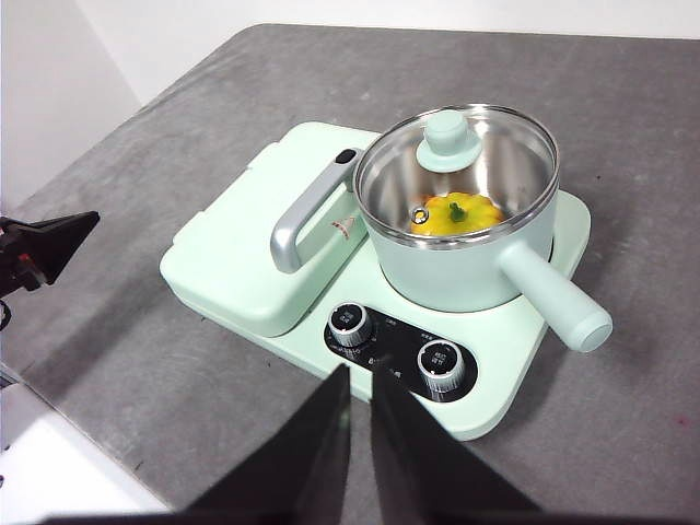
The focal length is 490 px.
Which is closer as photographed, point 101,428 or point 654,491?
point 654,491

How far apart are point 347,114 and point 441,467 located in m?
0.710

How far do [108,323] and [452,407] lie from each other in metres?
0.424

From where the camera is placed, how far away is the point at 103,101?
4.703 ft

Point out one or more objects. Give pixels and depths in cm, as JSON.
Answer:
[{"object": "pumpkin", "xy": [458, 214], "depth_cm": 39.8}, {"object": "steamer", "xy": [461, 275], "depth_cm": 36.7}, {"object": "lid", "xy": [450, 137], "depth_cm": 35.8}]

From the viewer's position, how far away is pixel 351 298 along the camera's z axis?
44.2 centimetres

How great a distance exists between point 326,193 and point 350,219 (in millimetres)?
38

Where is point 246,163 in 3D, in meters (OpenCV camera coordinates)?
(-0.164, -0.143, 0.721)

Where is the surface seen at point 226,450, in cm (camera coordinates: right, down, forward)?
(-11.6, 16.7, 43.8)

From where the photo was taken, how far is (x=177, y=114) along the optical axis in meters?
0.873

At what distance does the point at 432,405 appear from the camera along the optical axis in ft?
1.181

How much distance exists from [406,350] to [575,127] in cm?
37.7

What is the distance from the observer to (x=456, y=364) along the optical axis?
1.170 ft

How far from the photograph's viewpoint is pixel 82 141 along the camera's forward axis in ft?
4.722

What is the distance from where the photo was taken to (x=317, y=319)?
1.425ft

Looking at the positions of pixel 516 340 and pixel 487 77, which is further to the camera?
pixel 487 77

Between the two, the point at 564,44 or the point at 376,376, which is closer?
the point at 376,376

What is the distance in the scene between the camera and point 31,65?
127.3 cm
